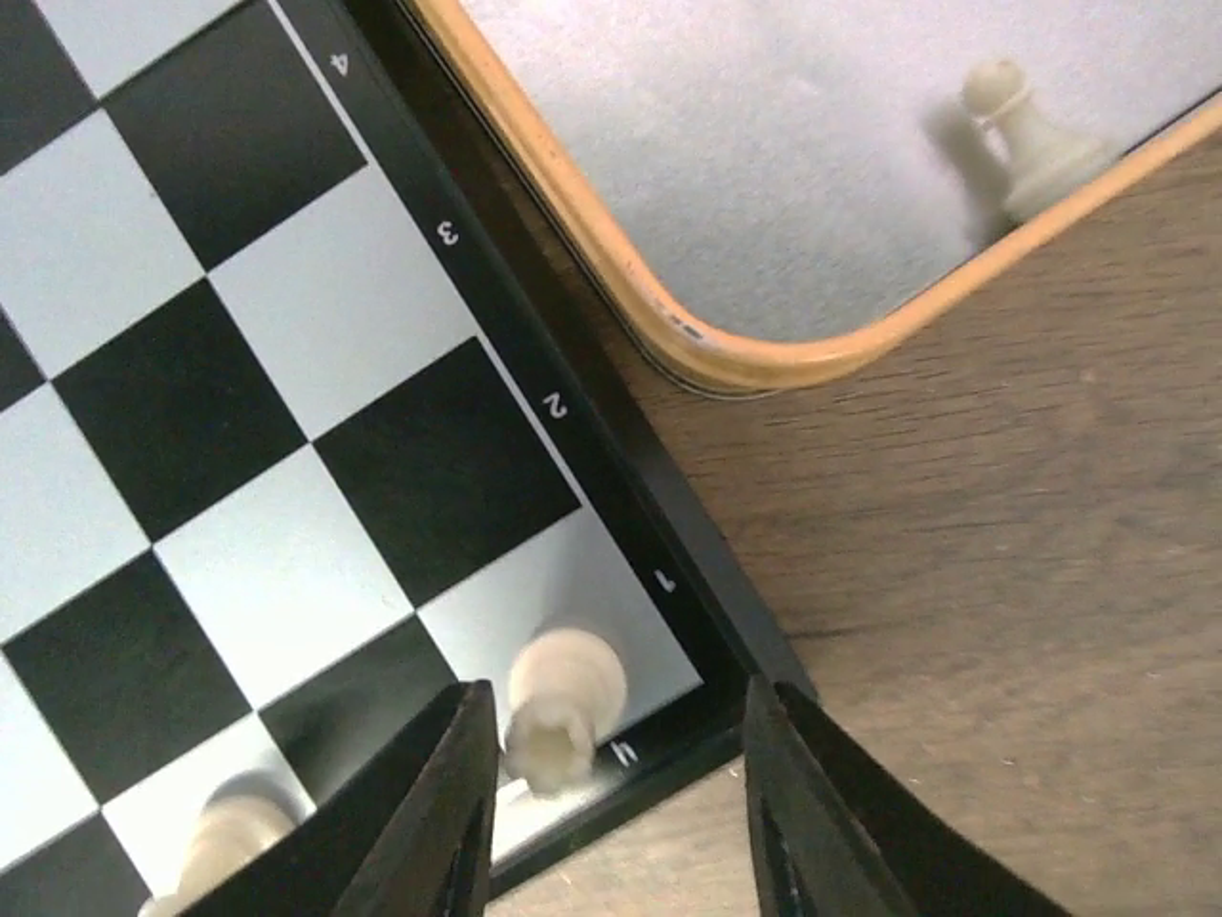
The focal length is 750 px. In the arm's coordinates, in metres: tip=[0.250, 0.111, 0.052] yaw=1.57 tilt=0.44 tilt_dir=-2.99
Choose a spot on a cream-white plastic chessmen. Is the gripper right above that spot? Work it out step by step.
Cream-white plastic chessmen: pixel (566, 677)
Spot straight below the gripper: (627, 688)
Offset right in the picture ≈ -0.009 m
Offset up in the picture ≈ 0.003 m
Picture right, in the arm's axes = (cos(yaw), sin(yaw)) = (cos(1.57), sin(1.57)) = (0.001, 1.000)
Picture up, in the arm's axes = (-sin(yaw), cos(yaw)) = (-1.000, 0.001)
Move = offset right · picture right + offset up · picture up = -0.009 · (0.001, 1.000) + 0.003 · (-1.000, 0.001) = (-0.003, -0.009) m
Goal = tip + move = (0.250, 0.111) + (-0.003, -0.009) = (0.247, 0.102) m
Length of the move = √((-0.003)² + (-0.009)²) = 0.009 m
Lined up (within 0.02 m)? 0.009 < 0.02, so yes
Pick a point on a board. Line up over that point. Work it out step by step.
Board: pixel (312, 469)
Spot straight below the gripper: (627, 688)
Offset right in the picture ≈ -0.050 m
Offset up in the picture ≈ 0.033 m
Picture right, in the arm's axes = (cos(yaw), sin(yaw)) = (cos(1.57), sin(1.57)) = (0.001, 1.000)
Picture up, in the arm's axes = (-sin(yaw), cos(yaw)) = (-1.000, 0.001)
Move = offset right · picture right + offset up · picture up = -0.050 · (0.001, 1.000) + 0.033 · (-1.000, 0.001) = (-0.033, -0.050) m
Goal = tip + move = (0.250, 0.111) + (-0.033, -0.050) = (0.217, 0.061) m
Length of the move = √((-0.033)² + (-0.050)²) = 0.060 m
Lined up before moving (within 0.02 m)? 0.060 ≥ 0.02, so no
